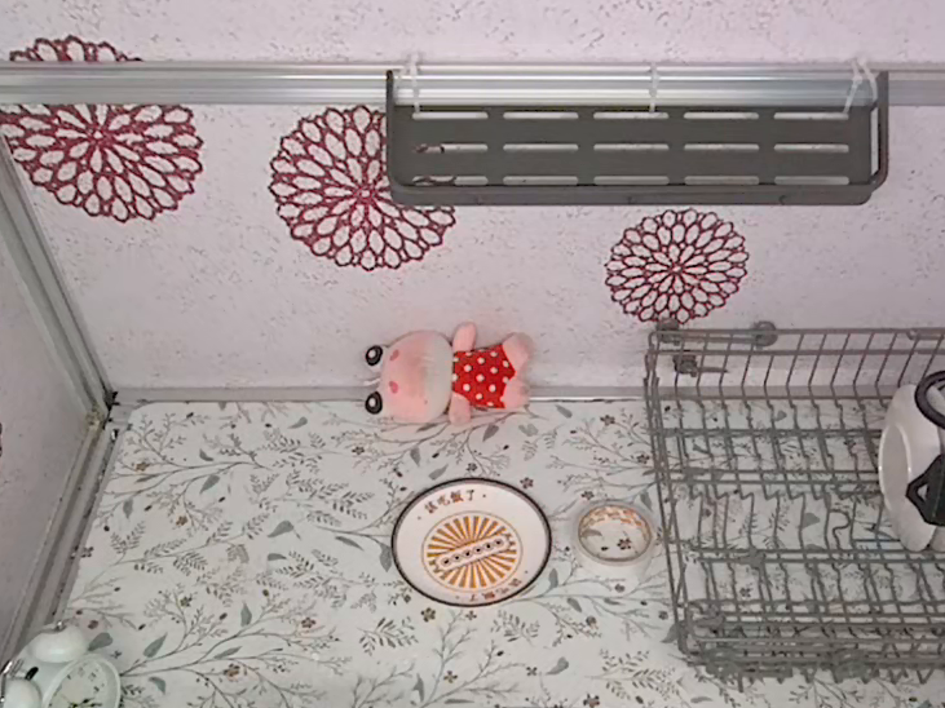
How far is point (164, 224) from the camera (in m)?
1.092
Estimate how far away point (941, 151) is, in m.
1.029
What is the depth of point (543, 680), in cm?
97.9
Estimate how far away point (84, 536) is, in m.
1.118
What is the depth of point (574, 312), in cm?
119.9
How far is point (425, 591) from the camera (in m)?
1.028
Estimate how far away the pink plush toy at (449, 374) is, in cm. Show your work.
Edge pixels: (369, 374), (529, 374)
Actual size: about 19.7 cm
Size in the image = 529 - 369 = 160 px
Focal length: about 960 px
Distance = focal length * actual size / size in the image = 960 * 19.7 / 160 = 118.2 cm
